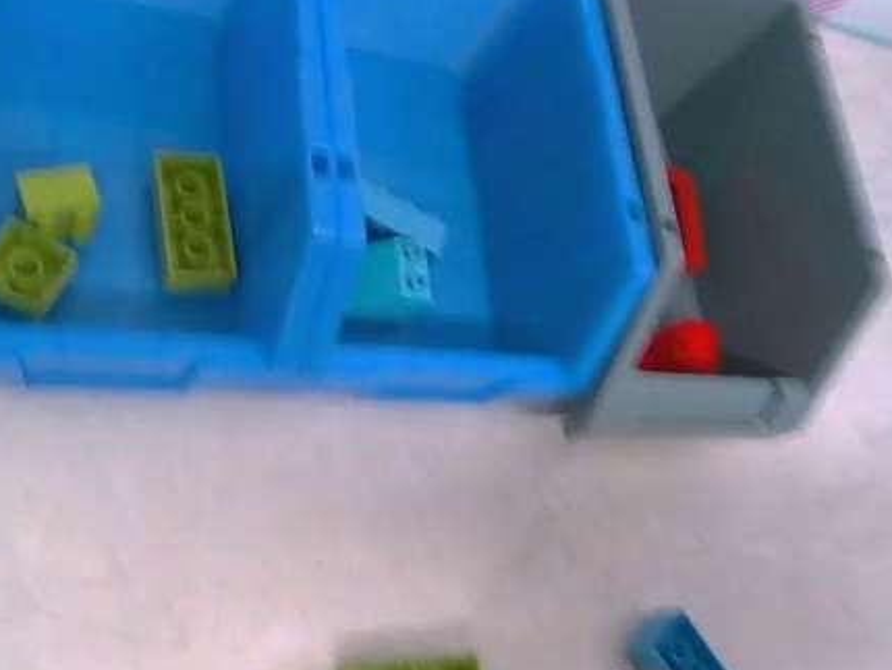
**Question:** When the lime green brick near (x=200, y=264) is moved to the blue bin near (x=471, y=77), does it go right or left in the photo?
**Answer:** right

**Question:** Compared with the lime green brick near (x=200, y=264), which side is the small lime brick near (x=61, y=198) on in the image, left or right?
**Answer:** left

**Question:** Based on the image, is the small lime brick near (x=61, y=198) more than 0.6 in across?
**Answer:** Yep

